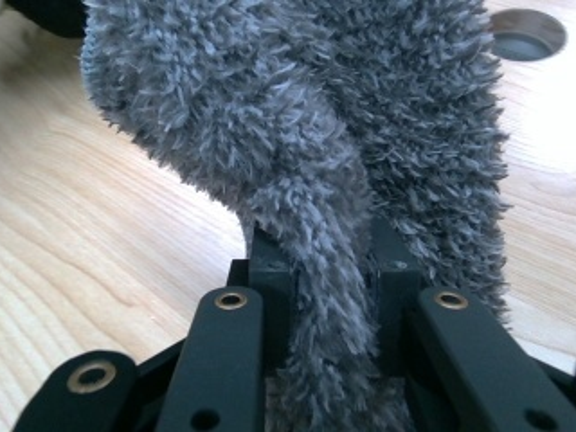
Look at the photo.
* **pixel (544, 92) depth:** 21 centimetres.
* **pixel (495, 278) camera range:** 10 centimetres.
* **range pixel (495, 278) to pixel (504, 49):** 20 centimetres.
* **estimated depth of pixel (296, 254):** 8 centimetres.
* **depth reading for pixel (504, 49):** 24 centimetres.
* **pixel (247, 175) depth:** 8 centimetres.
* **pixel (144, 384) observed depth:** 6 centimetres.
